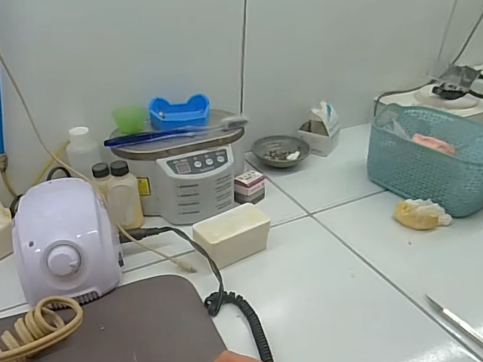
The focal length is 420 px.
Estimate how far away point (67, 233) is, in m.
0.421
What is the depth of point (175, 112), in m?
0.547
